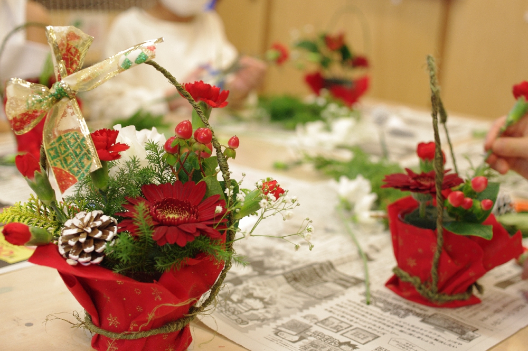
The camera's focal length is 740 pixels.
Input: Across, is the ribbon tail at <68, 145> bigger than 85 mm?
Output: nope
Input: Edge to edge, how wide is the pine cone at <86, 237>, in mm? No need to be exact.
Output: about 46 mm
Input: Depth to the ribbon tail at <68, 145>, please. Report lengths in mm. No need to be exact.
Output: about 572 mm
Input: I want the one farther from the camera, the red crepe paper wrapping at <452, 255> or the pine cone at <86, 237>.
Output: the red crepe paper wrapping
